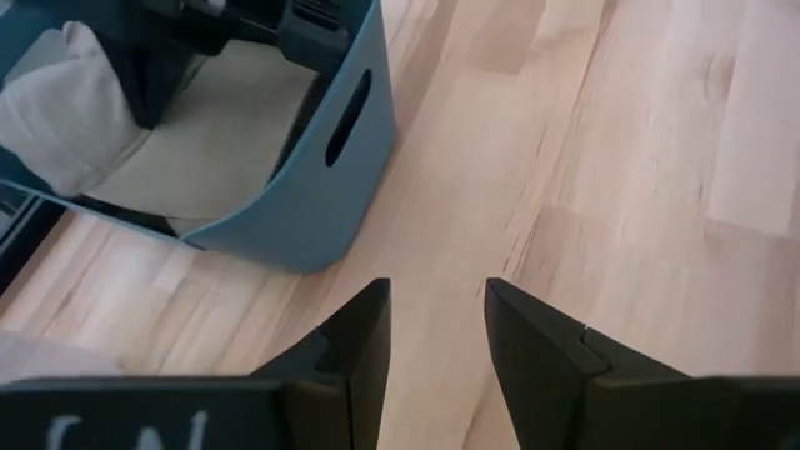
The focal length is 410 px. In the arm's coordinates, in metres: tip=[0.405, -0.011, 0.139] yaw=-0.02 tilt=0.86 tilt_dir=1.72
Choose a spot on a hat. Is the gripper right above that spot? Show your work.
Hat: pixel (75, 114)
Spot straight below the gripper: (470, 379)
Offset right in the picture ≈ -0.204 m
Offset up in the picture ≈ 0.130 m
Picture right, in the arm's axes = (cos(yaw), sin(yaw)) = (cos(-0.02), sin(-0.02)) = (1.000, -0.020)
Picture up, in the arm's axes = (-sin(yaw), cos(yaw)) = (0.020, 1.000)
Move = offset right × picture right + offset up × picture up = -0.204 × (1.000, -0.020) + 0.130 × (0.020, 1.000) = (-0.201, 0.134) m
Goal = tip + move = (0.405, -0.011) + (-0.201, 0.134) = (0.204, 0.123) m
Distance to move = √((-0.201)² + 0.134²) = 0.242 m
Lined up (within 0.02 m)? 0.242 ≥ 0.02, so no
